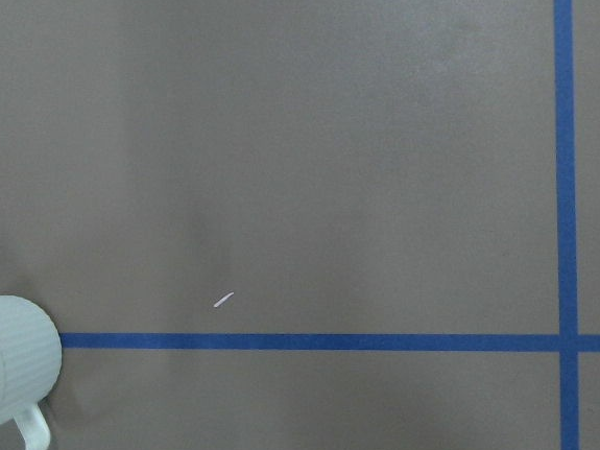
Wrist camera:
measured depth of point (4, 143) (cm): 32.2
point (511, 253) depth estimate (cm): 28.0
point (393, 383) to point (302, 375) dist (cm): 5.6
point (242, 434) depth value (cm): 30.0
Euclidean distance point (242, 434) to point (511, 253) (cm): 19.7
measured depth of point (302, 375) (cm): 29.5
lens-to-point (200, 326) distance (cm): 30.4
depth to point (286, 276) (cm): 29.7
